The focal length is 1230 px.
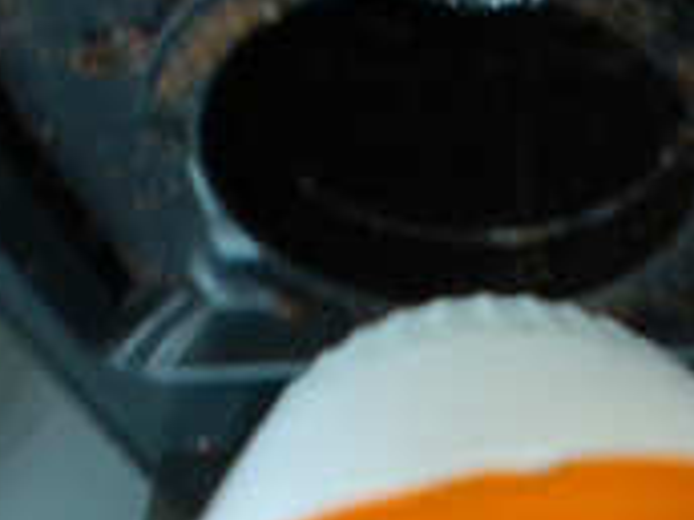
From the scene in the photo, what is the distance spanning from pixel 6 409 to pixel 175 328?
448mm

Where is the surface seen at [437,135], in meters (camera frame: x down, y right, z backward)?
(-0.015, 0.011, -0.144)

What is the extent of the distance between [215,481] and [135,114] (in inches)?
2.33

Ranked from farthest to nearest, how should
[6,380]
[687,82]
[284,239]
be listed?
1. [6,380]
2. [284,239]
3. [687,82]

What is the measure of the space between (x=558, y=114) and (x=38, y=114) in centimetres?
5.8

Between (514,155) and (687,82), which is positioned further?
(514,155)

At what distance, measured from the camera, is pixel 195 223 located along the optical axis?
144 mm

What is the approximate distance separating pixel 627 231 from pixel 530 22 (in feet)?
0.111

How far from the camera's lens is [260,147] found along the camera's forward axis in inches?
5.20

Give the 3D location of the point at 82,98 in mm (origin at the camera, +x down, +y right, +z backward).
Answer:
(-17, -27, -129)

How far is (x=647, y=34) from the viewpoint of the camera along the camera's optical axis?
99 mm

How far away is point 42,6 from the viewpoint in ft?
0.390

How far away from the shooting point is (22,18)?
121 mm

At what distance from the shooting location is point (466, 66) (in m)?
0.147

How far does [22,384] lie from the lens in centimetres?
58.1

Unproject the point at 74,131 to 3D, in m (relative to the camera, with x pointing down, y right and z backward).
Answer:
(-0.014, -0.029, -0.133)

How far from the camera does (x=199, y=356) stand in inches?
6.04

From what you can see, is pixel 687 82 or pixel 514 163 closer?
pixel 687 82

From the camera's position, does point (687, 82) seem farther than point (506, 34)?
No

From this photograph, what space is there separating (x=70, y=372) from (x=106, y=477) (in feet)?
1.229

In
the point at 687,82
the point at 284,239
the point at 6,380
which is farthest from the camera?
the point at 6,380

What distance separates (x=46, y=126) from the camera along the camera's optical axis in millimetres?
133
